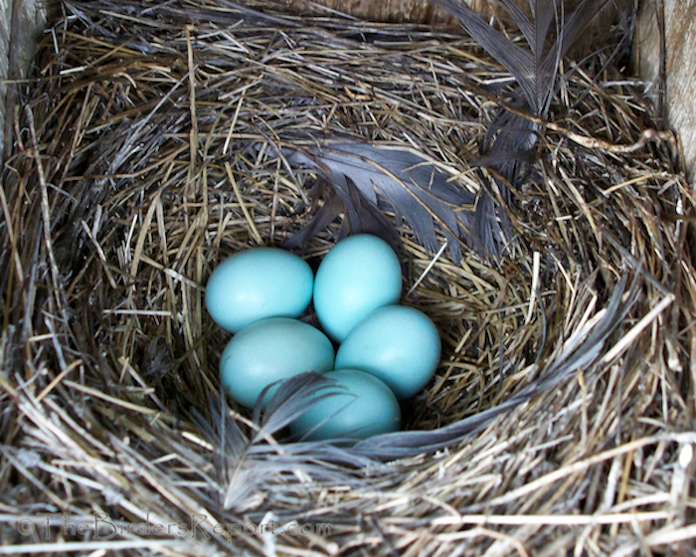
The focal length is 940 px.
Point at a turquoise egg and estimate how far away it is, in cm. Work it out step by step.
Location: (271, 356)
Edge pixels: (221, 376), (325, 336)
Apparent size = √((325 − 221)² + (376 − 336)²) = 111 px
True size ≈ 2.0 cm
Distance = focal length × true size ÷ apparent size = 940 × 2.0 ÷ 111 = 16.9 cm
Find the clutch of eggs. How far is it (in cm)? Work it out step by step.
Location: (301, 347)
Edge pixels: (208, 283), (429, 379)
Apparent size = √((429 − 208)² + (379 − 283)²) = 241 px
True size ≈ 4.4 cm
Distance = focal length × true size ÷ apparent size = 940 × 4.4 ÷ 241 = 17.2 cm
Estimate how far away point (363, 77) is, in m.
0.186
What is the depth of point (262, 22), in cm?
18.7
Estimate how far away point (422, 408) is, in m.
0.176
